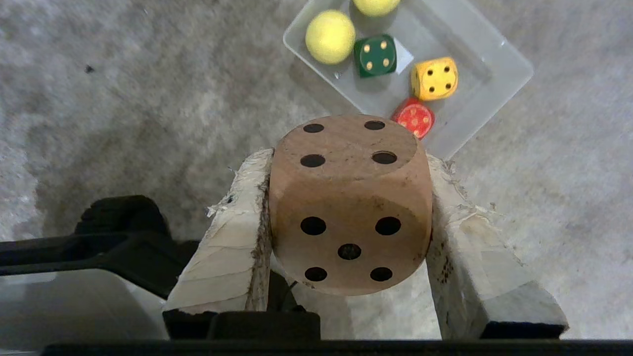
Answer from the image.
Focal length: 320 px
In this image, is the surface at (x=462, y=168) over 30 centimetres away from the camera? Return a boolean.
True
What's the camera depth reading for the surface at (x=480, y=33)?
39.3 centimetres.
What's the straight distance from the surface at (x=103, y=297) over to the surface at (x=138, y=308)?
3.3 centimetres.
